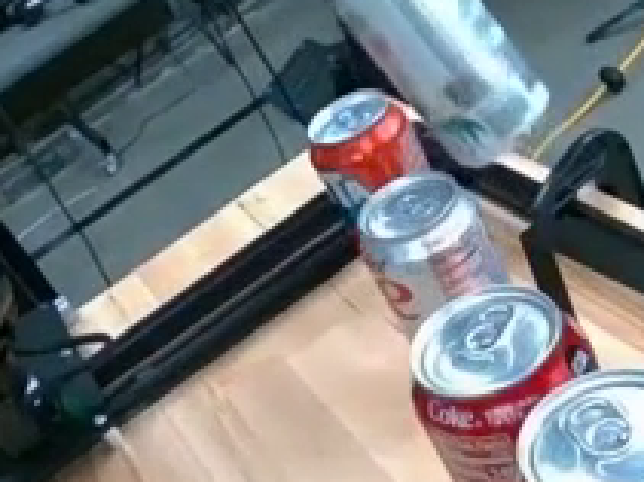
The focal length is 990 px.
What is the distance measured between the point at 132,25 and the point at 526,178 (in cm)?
52.9

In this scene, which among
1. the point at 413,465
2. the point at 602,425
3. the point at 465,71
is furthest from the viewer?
the point at 413,465

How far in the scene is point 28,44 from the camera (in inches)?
41.14

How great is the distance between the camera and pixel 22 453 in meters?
0.680

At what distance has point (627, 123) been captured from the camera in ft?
7.307

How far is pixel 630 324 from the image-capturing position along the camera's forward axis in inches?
22.31

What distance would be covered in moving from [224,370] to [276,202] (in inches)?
7.81

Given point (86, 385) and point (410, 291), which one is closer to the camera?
point (410, 291)

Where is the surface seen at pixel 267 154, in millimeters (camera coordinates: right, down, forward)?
(-162, -241, 2835)

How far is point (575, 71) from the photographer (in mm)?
2490

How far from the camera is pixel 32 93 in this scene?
1021mm

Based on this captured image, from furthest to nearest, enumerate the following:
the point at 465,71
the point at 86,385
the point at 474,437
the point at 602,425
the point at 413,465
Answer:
1. the point at 86,385
2. the point at 413,465
3. the point at 465,71
4. the point at 474,437
5. the point at 602,425

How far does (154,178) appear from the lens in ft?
9.900

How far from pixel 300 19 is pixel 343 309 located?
2.889 metres

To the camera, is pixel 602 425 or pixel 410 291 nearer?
pixel 602 425

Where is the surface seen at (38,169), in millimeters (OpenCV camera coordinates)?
(-963, -240, 3310)

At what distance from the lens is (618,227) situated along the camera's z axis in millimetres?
616

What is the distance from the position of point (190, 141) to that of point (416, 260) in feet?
8.721

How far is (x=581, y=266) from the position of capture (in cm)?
62.4

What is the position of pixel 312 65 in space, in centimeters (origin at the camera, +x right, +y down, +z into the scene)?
(-3.6, -50.7, 297.3)

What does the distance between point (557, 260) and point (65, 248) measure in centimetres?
247.6

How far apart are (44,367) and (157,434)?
0.112 metres
